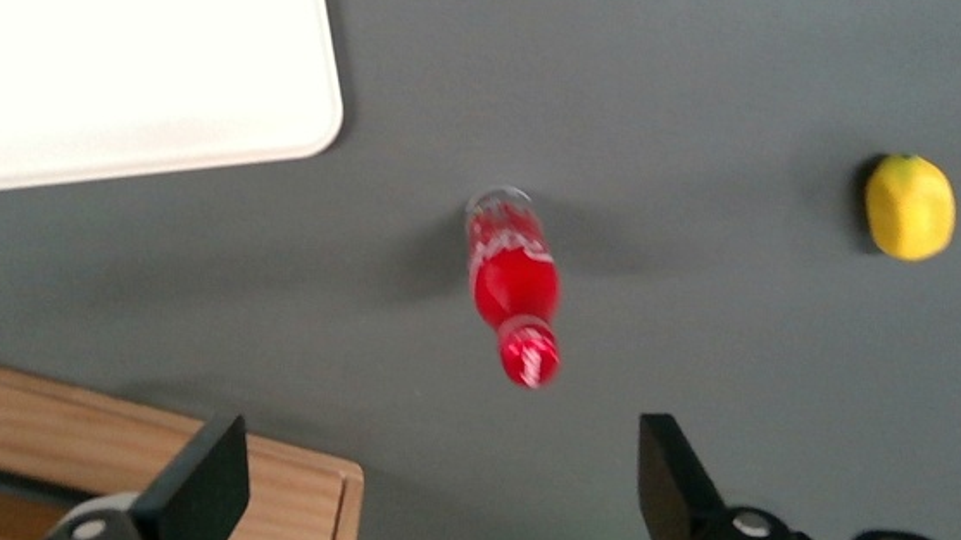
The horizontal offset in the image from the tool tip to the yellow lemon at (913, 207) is 12.2 inches right.
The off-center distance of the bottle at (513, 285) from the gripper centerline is 1.1 inches right.
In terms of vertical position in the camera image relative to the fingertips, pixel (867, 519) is further down.
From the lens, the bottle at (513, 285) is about 14.2 inches away.
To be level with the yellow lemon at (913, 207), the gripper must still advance 12.1 inches.
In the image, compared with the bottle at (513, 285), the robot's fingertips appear lower.
